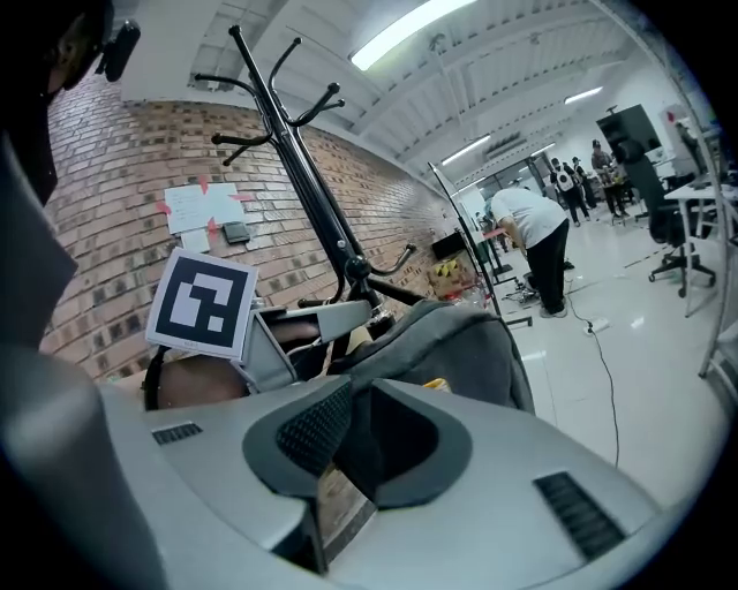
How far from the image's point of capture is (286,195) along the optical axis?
76.3 cm

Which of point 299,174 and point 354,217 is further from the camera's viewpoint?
point 354,217

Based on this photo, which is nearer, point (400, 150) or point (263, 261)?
point (263, 261)

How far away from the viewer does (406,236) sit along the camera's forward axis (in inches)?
63.76

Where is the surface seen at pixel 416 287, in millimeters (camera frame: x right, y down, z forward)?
(414, -51, 1448)

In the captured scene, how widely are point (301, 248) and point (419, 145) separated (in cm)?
317.0

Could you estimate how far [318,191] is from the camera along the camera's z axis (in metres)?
0.259

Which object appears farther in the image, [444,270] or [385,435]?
[444,270]

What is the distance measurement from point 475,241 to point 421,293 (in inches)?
25.21

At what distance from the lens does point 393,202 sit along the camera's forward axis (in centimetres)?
170.2

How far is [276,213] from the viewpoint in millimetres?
696

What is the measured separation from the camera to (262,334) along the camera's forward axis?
0.335ft

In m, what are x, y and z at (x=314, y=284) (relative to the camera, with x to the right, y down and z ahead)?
(-0.237, -0.042, 0.749)

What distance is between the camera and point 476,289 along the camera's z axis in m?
1.640

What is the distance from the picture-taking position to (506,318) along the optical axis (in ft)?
4.762

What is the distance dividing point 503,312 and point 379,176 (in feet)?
6.485

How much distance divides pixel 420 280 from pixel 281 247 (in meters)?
1.200

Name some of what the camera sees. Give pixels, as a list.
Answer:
- bag [461,345]
